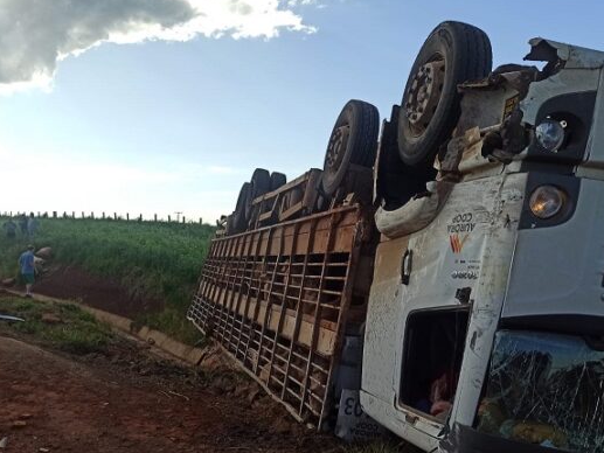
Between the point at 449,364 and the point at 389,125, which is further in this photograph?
the point at 389,125

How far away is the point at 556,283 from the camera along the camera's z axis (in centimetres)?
287

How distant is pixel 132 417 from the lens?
19.7 ft

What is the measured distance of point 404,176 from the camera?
4.63 m

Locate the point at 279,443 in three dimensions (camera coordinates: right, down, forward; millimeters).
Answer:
(-166, 1621, 5186)

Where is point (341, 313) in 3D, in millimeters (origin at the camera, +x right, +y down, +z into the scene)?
(285, 625, 4971)

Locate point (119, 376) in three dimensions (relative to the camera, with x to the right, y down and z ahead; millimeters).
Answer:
(-2092, 1723, 7961)

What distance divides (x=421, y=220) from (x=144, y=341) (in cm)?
1228

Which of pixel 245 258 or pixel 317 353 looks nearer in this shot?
pixel 317 353

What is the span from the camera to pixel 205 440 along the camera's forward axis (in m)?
5.37

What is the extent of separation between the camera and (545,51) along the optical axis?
3.07 m

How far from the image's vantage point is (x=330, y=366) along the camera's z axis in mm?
4966

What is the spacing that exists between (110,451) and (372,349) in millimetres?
2094

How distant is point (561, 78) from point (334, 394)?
2801 millimetres

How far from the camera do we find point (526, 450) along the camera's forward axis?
2.73 meters

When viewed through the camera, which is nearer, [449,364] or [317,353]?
[449,364]

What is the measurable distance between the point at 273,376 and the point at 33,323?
651 cm

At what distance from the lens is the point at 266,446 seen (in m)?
5.16

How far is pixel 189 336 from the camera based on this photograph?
12998 millimetres

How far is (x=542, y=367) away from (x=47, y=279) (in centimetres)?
2188

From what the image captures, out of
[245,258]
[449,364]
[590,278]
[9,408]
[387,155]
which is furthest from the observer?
[245,258]

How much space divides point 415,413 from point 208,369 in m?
6.46

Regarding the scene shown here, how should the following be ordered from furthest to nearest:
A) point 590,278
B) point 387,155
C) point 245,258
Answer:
1. point 245,258
2. point 387,155
3. point 590,278
